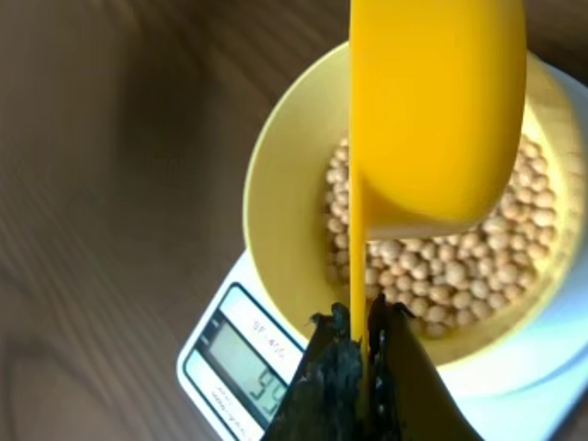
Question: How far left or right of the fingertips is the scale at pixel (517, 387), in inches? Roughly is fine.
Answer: Roughly 2 in right.

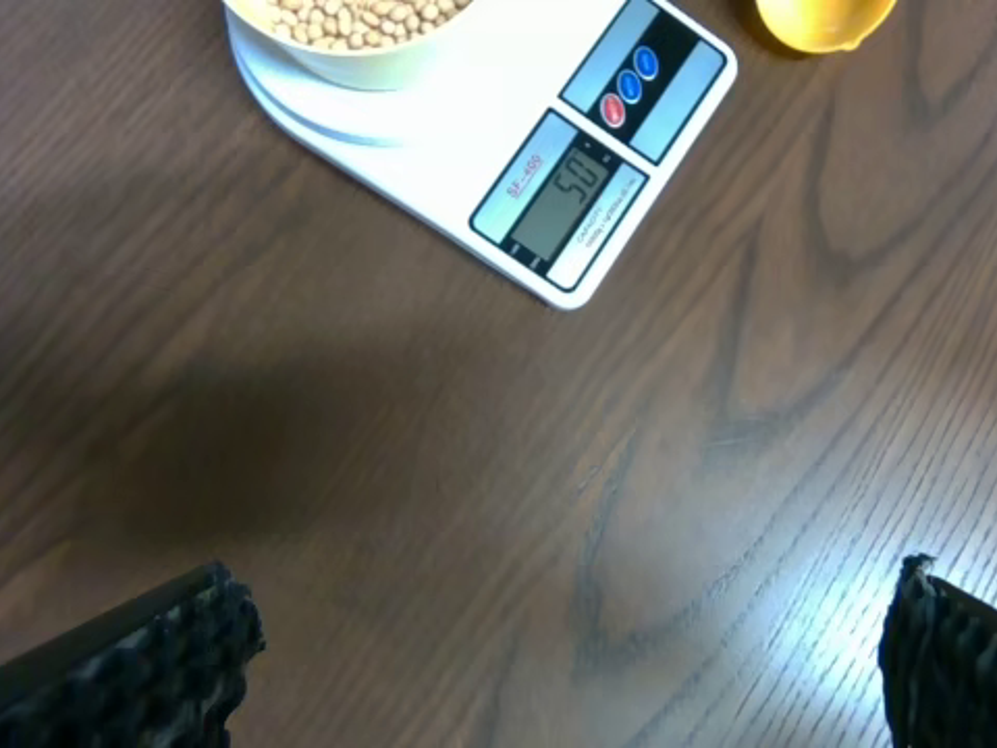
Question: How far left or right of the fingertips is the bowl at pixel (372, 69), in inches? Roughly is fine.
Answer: Roughly 3 in left.

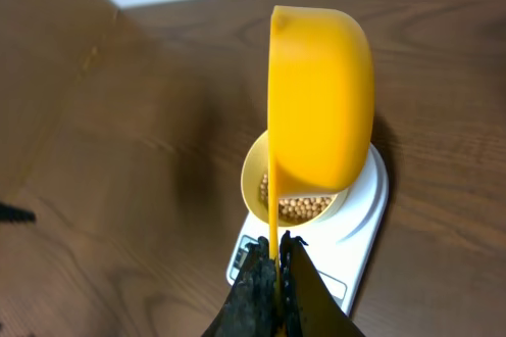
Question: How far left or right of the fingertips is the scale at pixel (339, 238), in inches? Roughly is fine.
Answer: Roughly 3 in right.

